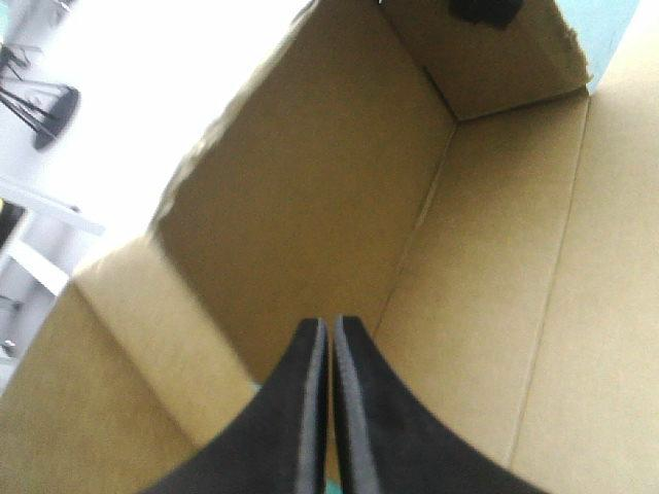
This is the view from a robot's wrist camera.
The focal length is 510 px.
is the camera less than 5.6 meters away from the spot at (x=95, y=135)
Yes
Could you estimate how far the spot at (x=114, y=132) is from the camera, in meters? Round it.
2.42 meters
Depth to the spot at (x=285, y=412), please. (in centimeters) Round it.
8 centimeters
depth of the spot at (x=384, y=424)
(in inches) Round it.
3 inches
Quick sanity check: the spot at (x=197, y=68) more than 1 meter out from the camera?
Yes
